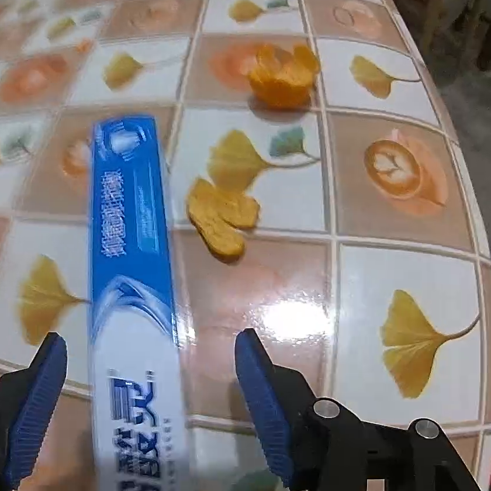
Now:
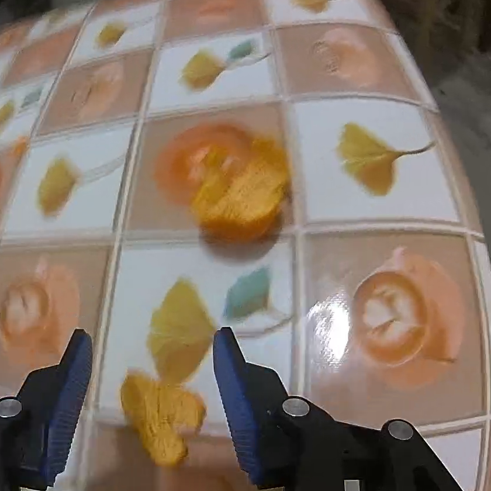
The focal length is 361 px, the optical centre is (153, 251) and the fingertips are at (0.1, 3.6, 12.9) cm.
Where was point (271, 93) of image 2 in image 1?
[303, 32]
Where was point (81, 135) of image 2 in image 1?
[146, 39]
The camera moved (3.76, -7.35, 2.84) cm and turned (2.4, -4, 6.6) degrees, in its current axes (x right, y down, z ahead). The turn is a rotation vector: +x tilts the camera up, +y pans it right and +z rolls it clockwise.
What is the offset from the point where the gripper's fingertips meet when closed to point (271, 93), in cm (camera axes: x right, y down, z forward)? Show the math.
Match in image 1: (303, 32)
Lens distortion: too large to triangulate
Depth by eye ≈ 17.8 cm
Right of the camera ≈ 6.5 cm
Down from the camera ≈ -8.7 cm
From the fingertips = (right, down, depth) - fingertips = (6.5, -8.7, 17.8) - (0.1, 3.6, 12.9) = (6.4, -12.3, 4.9) cm
Is that point where the fingertips would close? no
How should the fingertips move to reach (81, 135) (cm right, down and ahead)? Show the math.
Match in image 1: (146, 39)
Lens distortion: too large to triangulate
Depth by eye ≈ 21.6 cm
Right of the camera ≈ -4.6 cm
Down from the camera ≈ -7.3 cm
From the fingertips = (right, down, depth) - fingertips = (-4.6, -7.3, 21.6) - (0.1, 3.6, 12.9) = (-4.7, -10.9, 8.7) cm
Is that point where the fingertips would close? no
